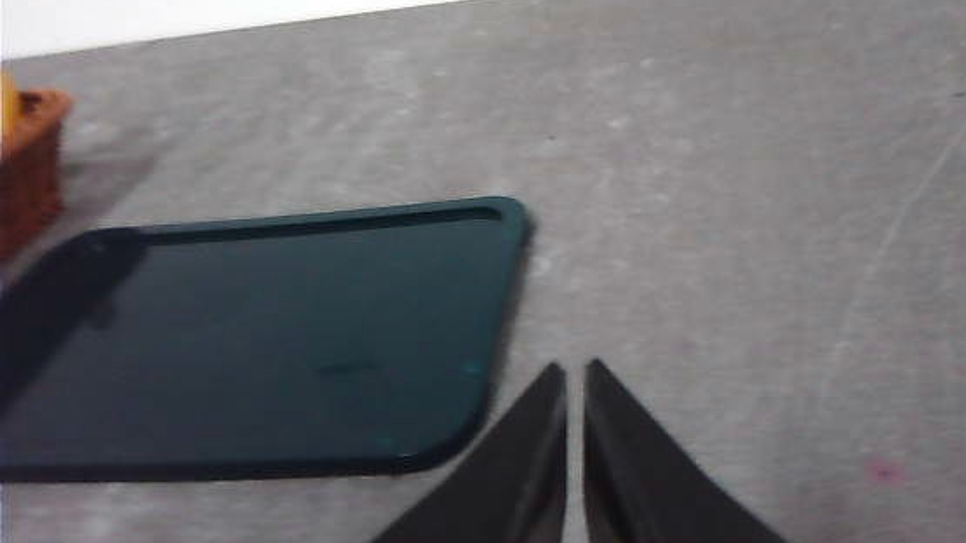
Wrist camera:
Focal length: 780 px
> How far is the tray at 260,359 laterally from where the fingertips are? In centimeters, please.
13.0 cm to the left, approximately.
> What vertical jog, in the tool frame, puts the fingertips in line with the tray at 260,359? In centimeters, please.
It's 10.9 cm down.
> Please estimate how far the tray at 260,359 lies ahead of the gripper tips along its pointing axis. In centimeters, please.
It's 17.9 cm.
